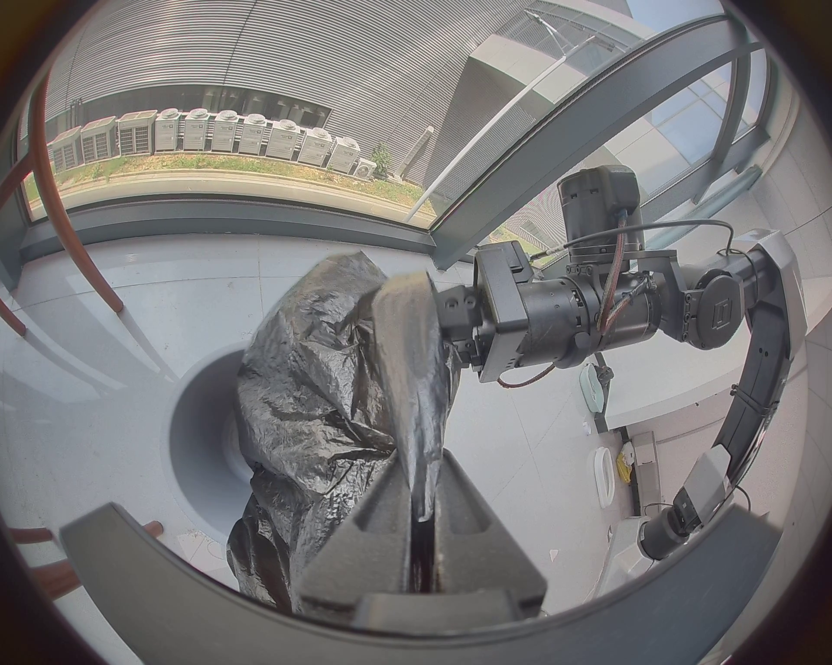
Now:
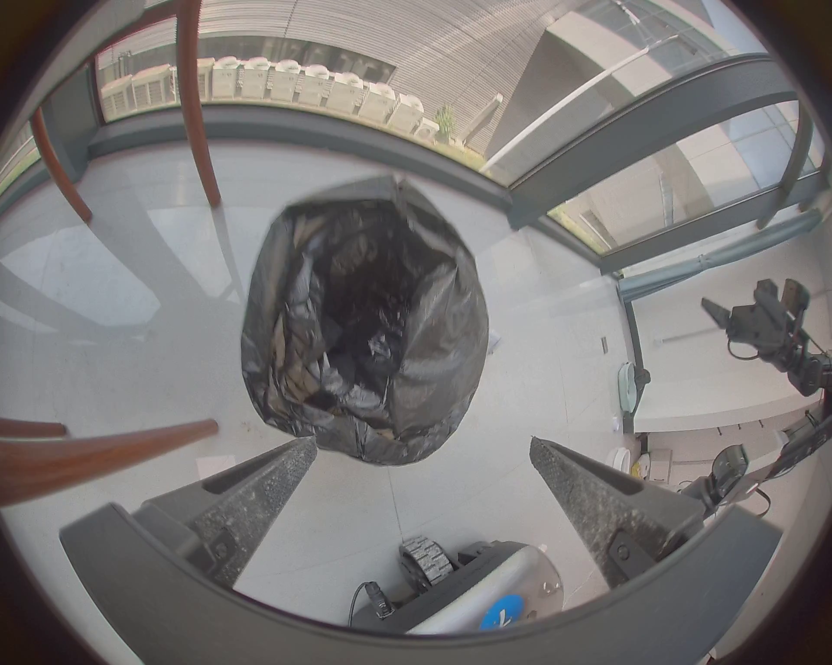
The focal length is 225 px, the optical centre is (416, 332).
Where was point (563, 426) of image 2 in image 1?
[527, 454]
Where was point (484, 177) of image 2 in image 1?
[406, 226]
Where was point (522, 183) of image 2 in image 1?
[443, 223]
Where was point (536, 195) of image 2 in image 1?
[459, 232]
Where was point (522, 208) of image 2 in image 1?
[447, 248]
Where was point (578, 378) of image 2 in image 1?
[535, 401]
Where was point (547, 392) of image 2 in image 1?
[501, 428]
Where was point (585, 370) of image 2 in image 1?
[541, 389]
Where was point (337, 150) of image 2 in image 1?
[241, 227]
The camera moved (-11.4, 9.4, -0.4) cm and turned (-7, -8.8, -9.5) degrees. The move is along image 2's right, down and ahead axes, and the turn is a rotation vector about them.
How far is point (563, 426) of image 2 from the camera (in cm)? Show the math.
Match in image 1: (527, 454)
Lens distortion: too large to triangulate
Depth ≈ 78.4 cm
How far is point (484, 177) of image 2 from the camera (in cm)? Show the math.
Match in image 1: (406, 226)
Lens distortion: too large to triangulate
Depth ≈ 72.4 cm
